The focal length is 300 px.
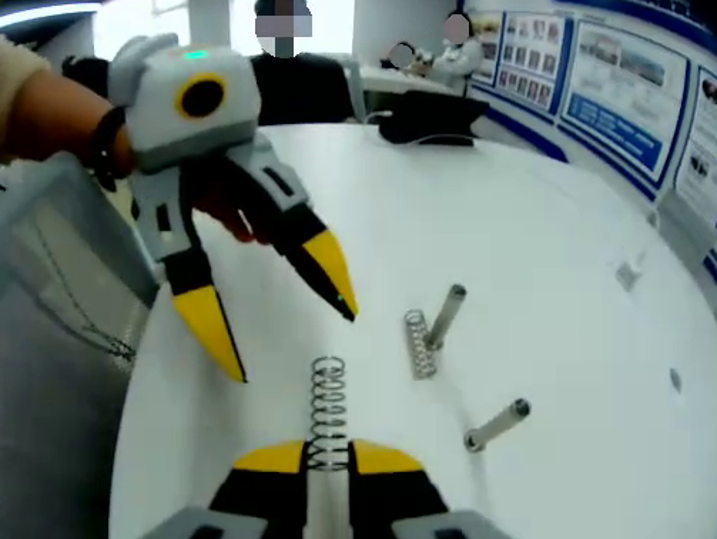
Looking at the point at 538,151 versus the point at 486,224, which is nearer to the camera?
the point at 486,224

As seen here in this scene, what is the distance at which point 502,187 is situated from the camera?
0.471 metres

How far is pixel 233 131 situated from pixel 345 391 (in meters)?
0.173

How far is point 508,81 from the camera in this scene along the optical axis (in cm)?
263.6

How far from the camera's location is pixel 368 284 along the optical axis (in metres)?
0.260

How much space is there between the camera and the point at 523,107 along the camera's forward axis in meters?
2.516

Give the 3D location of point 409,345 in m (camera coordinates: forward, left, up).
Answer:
(0.216, -0.039, -0.056)

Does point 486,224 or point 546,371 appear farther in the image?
point 486,224

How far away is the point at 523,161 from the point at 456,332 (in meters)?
0.621

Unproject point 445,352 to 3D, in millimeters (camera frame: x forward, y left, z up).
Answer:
(215, -67, -62)

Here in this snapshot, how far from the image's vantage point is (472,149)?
62.1 centimetres

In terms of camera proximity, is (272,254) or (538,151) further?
(538,151)

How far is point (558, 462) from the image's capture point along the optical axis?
148 mm

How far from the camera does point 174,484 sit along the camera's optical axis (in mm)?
119

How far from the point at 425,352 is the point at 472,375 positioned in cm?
4.2

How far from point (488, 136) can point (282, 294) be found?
393.5cm

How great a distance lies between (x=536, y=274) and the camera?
0.301 meters

